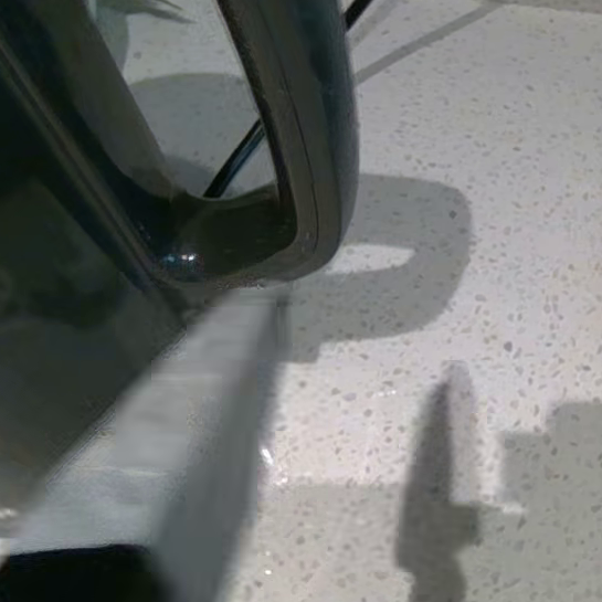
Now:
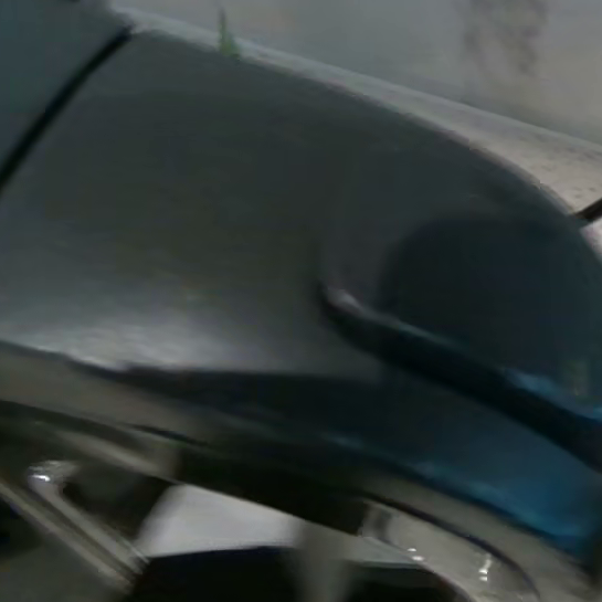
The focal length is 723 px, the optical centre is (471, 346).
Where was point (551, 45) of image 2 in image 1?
out of view
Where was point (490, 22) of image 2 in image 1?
out of view
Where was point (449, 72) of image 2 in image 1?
out of view
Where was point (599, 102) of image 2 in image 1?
out of view
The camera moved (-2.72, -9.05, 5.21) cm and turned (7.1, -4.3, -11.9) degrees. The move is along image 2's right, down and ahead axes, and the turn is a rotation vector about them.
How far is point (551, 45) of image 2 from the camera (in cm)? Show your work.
Same point in image 1: out of view, so can't triangulate
Depth by eye ≈ 31.1 cm
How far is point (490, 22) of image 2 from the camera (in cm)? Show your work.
Same point in image 1: out of view, so can't triangulate
Depth by eye ≈ 31.4 cm
